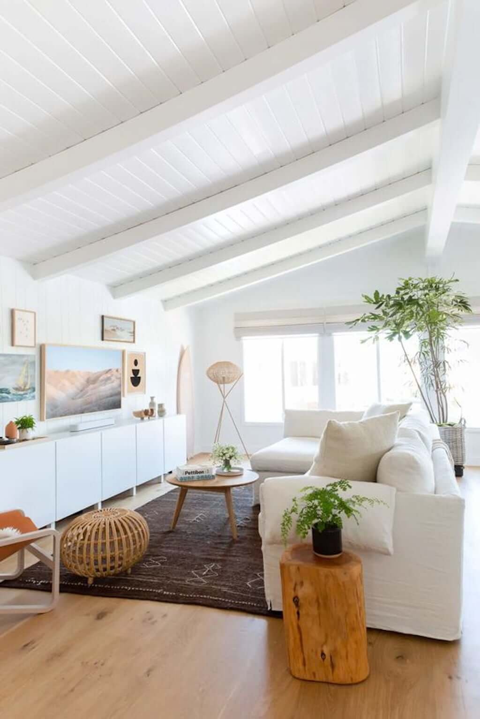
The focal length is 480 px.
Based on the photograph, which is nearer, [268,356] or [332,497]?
[332,497]

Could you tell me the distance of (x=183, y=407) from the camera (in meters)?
6.78

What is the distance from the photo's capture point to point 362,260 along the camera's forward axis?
6.55m

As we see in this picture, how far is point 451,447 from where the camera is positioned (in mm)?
5383

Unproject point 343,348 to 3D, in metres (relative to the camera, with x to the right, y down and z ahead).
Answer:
(1.44, -0.15, 6.72)

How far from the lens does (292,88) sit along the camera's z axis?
9.09 ft

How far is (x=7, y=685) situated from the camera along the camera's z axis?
1898mm

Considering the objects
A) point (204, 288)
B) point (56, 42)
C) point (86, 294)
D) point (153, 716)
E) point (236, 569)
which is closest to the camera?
point (153, 716)

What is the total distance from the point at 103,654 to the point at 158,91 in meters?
2.65

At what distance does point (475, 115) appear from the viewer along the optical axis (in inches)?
109

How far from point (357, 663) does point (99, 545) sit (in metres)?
1.55

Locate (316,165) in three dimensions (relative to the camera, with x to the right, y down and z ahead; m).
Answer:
(0.55, -1.39, 3.46)

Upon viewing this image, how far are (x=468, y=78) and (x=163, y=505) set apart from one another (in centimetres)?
392

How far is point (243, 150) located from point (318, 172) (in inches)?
23.7

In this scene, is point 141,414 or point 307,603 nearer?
point 307,603

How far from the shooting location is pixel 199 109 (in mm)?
2418

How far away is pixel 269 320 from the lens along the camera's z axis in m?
6.94

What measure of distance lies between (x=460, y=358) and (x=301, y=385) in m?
2.12

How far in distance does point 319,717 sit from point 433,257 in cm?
563

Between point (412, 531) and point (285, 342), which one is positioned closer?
point (412, 531)

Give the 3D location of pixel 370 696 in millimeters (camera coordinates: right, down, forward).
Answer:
(482, 1248, 1784)

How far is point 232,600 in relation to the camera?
2.56 meters

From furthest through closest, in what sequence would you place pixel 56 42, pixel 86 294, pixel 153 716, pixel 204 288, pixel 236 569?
pixel 204 288, pixel 86 294, pixel 236 569, pixel 56 42, pixel 153 716
